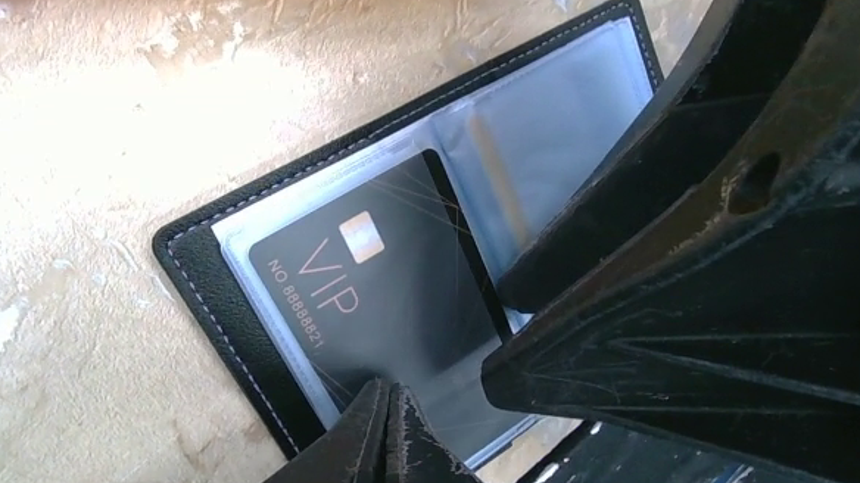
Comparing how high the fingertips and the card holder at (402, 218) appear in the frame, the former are lower.
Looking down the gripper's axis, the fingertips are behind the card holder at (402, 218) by 3.3cm.
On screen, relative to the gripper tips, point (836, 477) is lower.
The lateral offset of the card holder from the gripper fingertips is 0.4cm to the right.
